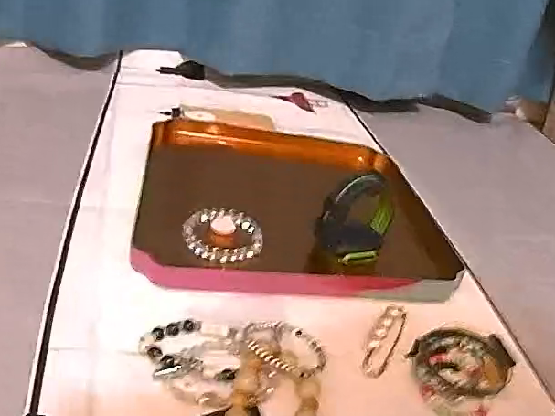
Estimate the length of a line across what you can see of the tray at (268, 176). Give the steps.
Physical span ≈ 25.8 cm
Edge pixels: (140, 198), (441, 231)
Apparent span = √((441 − 140)² + (231 − 198)²) = 303 px
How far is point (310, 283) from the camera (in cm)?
38.3
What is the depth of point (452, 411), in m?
0.321
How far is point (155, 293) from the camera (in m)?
0.358
